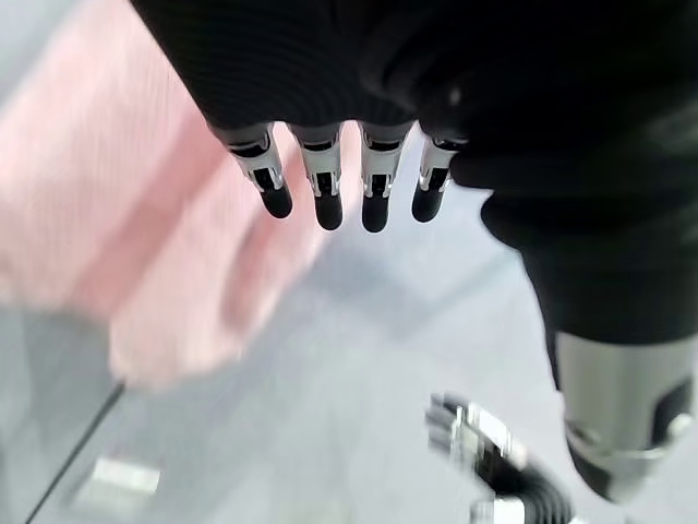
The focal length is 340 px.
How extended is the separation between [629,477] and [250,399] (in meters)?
0.446

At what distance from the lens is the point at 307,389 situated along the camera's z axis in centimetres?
48.5

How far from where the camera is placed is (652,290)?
7.3 cm

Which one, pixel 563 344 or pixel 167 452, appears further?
pixel 167 452

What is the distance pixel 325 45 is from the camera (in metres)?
0.065

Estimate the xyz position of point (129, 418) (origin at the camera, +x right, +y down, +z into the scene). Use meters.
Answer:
(-0.301, 0.181, 0.456)

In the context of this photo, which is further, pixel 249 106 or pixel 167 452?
pixel 167 452

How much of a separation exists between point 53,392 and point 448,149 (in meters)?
0.521

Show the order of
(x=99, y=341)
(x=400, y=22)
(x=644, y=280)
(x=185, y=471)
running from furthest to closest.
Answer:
(x=185, y=471) > (x=99, y=341) > (x=644, y=280) > (x=400, y=22)

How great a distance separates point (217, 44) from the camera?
0.221 feet

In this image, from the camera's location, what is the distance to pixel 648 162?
0.055m

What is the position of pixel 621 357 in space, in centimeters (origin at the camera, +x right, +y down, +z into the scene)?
(6.5, 1.9, 8.4)

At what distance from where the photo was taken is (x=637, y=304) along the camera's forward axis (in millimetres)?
76

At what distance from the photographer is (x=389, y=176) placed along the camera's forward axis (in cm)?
16.8

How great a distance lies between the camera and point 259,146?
0.432ft

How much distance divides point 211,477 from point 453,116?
640 millimetres

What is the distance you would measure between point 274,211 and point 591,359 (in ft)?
0.478
